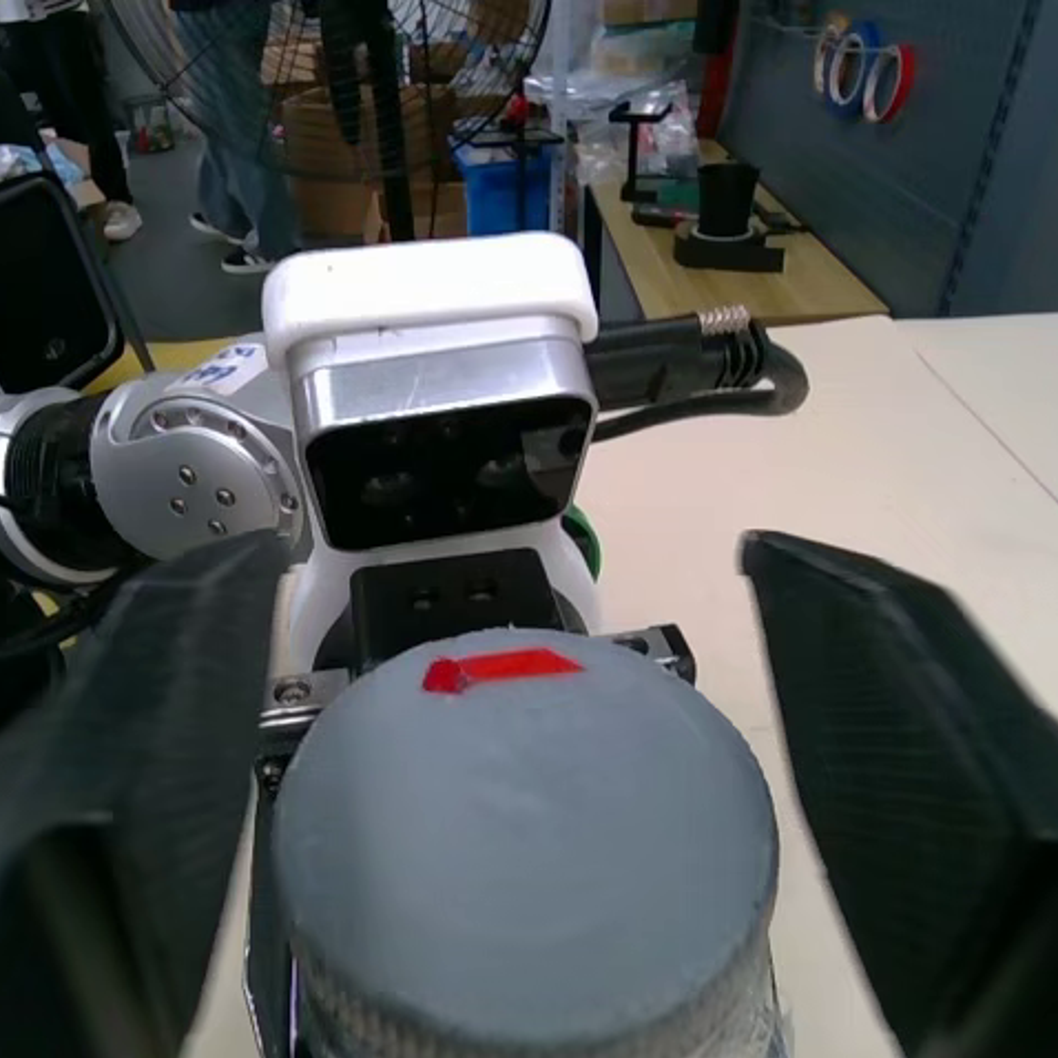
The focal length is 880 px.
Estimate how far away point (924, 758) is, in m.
0.07
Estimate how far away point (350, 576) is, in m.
0.14
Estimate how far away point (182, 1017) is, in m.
0.07
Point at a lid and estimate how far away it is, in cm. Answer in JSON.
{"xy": [523, 844], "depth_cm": 7.6}
